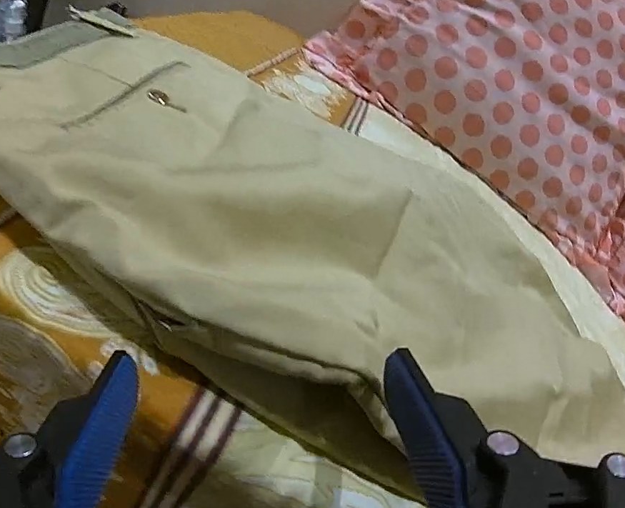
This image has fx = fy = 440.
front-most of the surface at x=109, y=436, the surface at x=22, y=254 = surface at x=109, y=436
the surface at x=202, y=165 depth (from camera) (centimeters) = 17.7
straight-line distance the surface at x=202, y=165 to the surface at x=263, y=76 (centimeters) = 23.9
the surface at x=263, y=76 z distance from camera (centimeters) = 38.0
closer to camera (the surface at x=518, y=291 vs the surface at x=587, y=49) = surface at x=518, y=291
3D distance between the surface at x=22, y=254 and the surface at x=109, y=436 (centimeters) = 8.0
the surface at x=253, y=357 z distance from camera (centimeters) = 12.7
